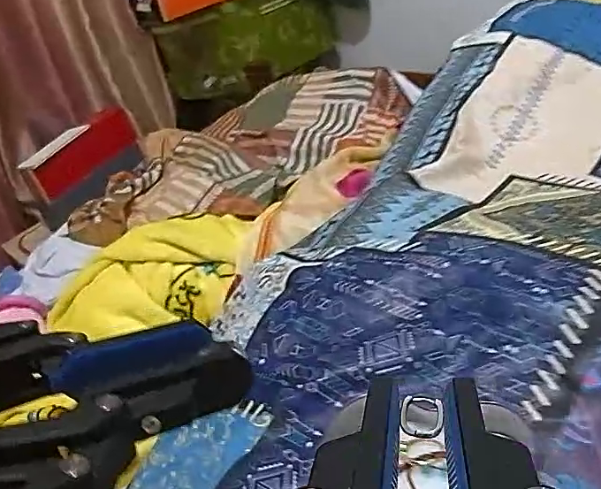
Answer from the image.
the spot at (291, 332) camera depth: 35.4 cm.
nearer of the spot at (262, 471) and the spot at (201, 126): The spot at (262, 471).
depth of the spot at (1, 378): 15.4 cm.
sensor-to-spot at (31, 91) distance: 162.2 cm.
